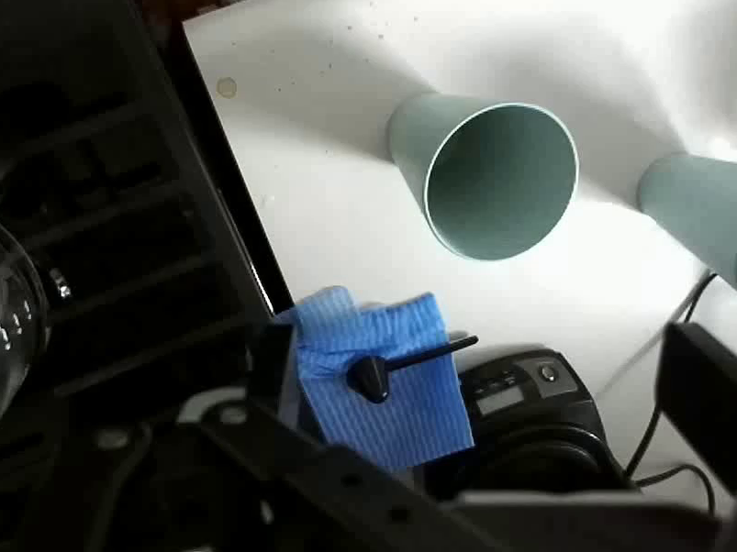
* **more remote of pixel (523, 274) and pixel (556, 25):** pixel (523, 274)
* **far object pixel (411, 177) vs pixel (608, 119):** pixel (608, 119)
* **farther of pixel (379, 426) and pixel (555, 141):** pixel (379, 426)
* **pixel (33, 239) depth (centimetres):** 41.4
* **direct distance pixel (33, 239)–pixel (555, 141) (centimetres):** 31.7
